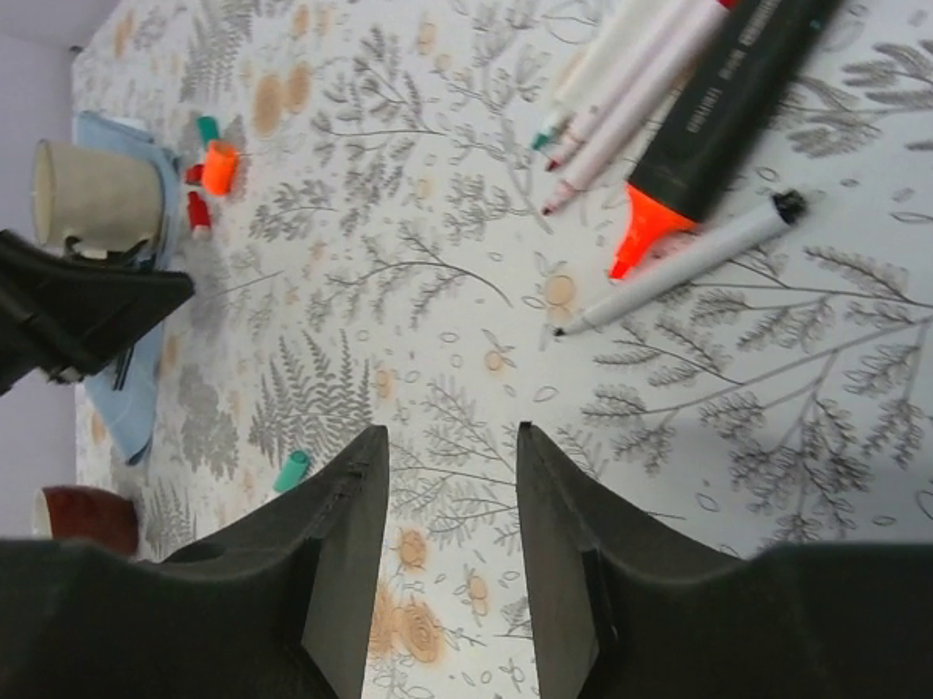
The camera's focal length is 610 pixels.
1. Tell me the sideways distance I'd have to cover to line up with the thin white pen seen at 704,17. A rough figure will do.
right 7 cm
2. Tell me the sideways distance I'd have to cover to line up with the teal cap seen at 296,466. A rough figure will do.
left 9 cm
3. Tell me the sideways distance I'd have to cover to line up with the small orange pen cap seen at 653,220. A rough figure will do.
right 6 cm
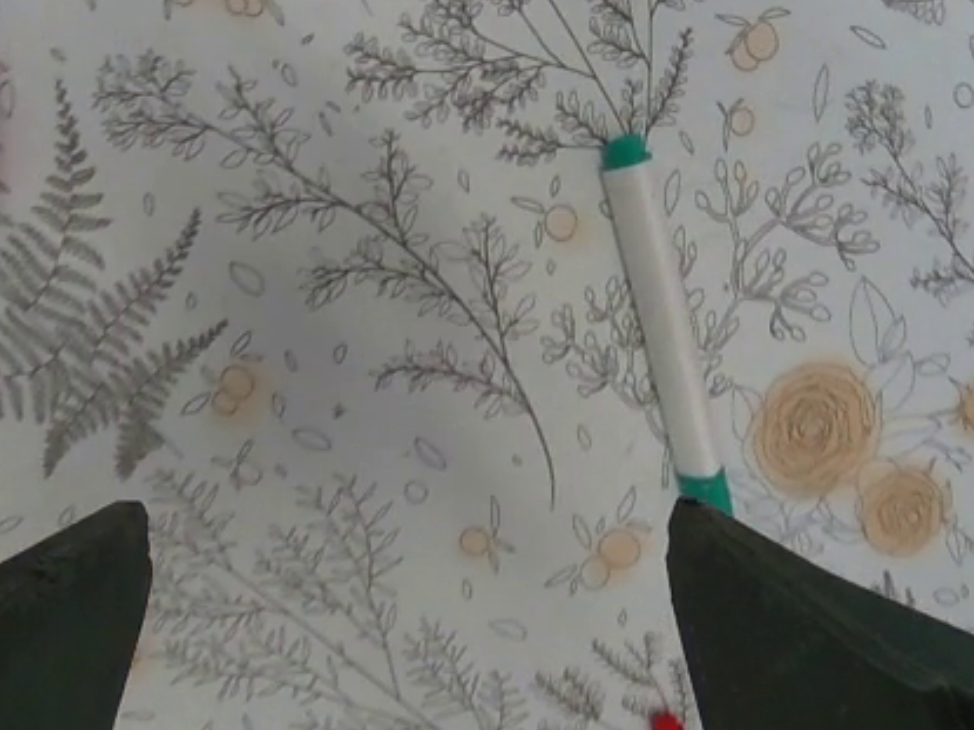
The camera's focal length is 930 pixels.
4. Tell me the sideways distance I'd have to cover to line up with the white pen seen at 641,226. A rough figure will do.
right 6 cm
